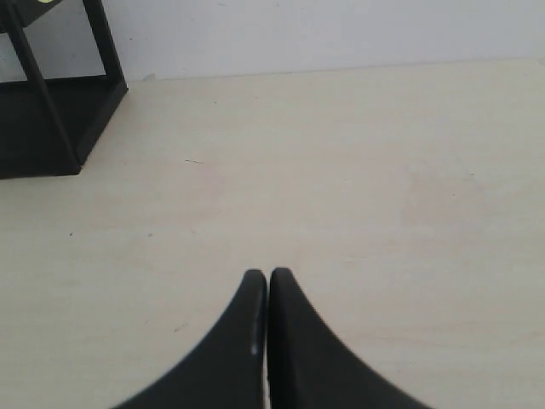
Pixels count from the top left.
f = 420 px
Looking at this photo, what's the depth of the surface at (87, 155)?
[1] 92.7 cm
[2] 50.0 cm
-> [2] 50.0 cm
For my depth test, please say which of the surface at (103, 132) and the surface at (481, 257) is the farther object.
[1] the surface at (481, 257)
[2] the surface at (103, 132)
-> [2] the surface at (103, 132)
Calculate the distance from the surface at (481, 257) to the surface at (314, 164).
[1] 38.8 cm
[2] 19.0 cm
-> [2] 19.0 cm
